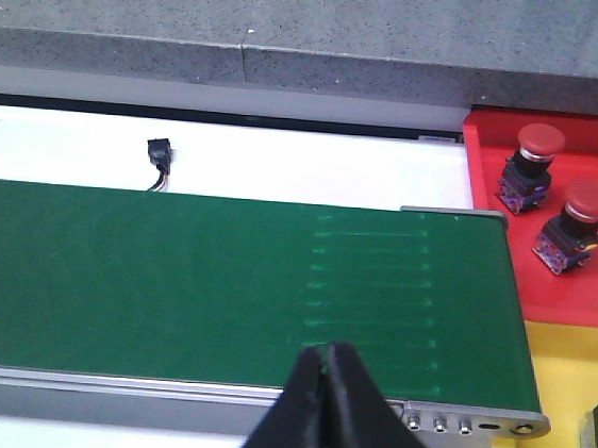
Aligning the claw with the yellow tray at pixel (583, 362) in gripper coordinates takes 184 millimetres right and 144 millimetres down.
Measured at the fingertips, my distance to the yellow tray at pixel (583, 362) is 329 millimetres.
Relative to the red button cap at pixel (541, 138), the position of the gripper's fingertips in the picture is lower.
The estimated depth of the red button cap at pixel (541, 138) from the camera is 432 millimetres.
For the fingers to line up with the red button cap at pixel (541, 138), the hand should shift 173 millimetres right.
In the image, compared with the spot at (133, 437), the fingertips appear higher.
